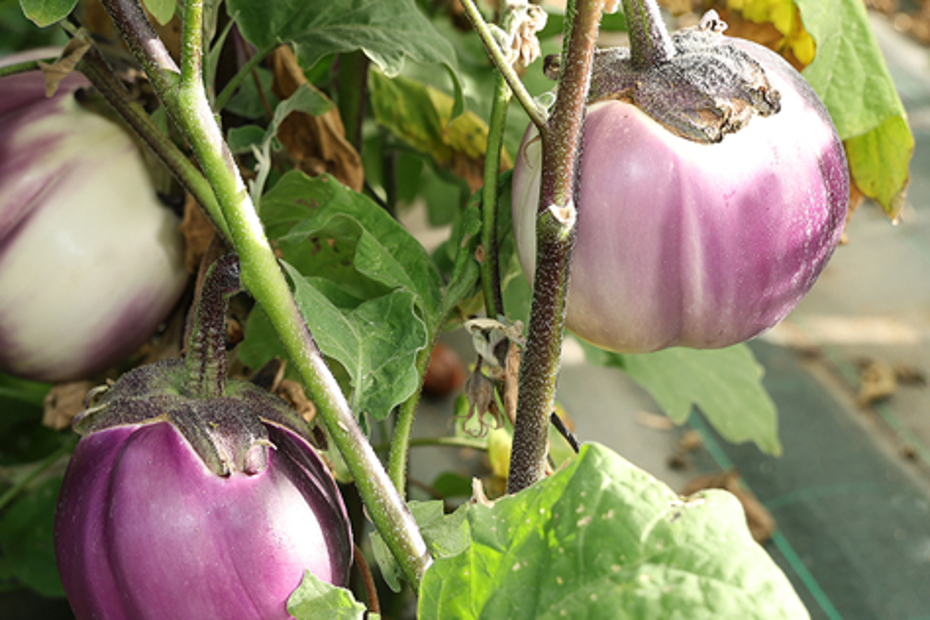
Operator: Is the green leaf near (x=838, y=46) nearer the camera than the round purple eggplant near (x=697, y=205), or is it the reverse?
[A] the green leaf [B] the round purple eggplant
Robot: B
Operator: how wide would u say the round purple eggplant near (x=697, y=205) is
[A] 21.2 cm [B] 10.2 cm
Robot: B
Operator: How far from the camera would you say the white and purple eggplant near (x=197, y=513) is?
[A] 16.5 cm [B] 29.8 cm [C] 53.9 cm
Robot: C
